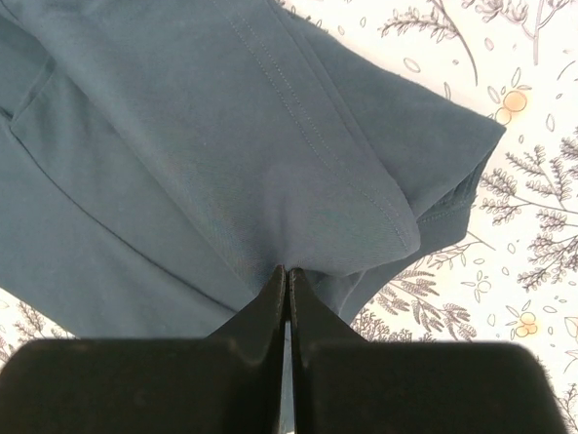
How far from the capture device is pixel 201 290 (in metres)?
0.256

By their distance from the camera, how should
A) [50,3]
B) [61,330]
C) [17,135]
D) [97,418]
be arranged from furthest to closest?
[61,330] → [17,135] → [50,3] → [97,418]

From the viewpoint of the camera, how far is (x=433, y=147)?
0.216 meters

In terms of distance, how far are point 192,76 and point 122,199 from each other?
0.308 ft

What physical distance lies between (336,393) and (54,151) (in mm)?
268

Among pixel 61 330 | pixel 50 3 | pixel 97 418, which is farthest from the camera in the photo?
pixel 61 330

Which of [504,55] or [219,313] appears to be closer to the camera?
[504,55]

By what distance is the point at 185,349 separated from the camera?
0.110 ft

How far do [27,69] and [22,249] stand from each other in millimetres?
116

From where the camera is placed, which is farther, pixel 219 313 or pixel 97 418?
pixel 219 313

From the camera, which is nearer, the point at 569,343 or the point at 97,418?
the point at 97,418

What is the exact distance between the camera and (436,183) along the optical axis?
217 millimetres

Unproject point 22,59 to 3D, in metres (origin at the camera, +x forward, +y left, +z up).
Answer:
(0.237, 0.165, 0.098)

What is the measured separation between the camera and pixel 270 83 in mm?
217

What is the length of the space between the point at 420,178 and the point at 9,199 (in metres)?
0.264

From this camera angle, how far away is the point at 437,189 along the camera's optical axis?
217mm

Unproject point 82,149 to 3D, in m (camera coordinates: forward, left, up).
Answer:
(0.243, 0.131, 0.043)

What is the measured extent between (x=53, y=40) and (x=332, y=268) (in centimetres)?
19.0

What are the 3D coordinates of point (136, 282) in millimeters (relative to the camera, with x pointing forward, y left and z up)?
(258, 103, -44)

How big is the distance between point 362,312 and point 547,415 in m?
0.229

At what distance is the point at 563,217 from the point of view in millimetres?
228

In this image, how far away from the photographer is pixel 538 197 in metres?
0.227

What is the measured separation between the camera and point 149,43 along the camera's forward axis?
208mm
